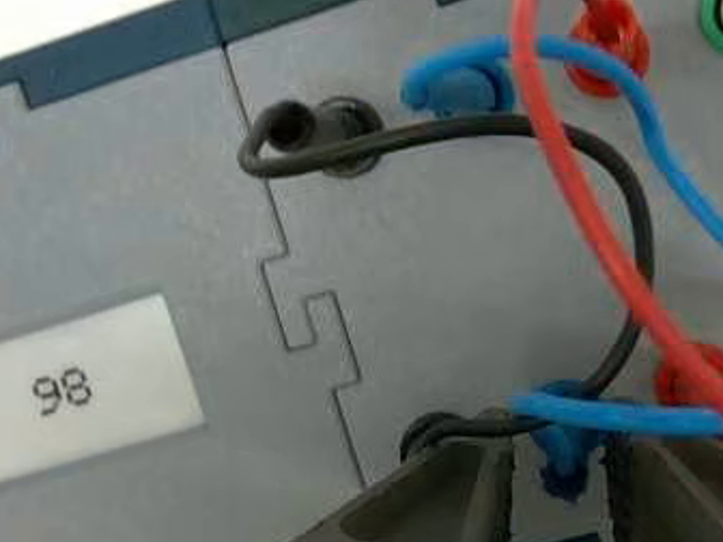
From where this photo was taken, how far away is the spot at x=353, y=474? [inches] about 6.4 in
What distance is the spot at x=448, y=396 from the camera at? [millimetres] about 158 mm
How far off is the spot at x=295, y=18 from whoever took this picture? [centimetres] about 15.7 cm
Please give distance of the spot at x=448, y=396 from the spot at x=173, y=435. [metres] about 0.050 m
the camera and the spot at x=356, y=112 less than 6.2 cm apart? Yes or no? no
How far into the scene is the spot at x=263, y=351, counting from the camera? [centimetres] about 16.5 cm
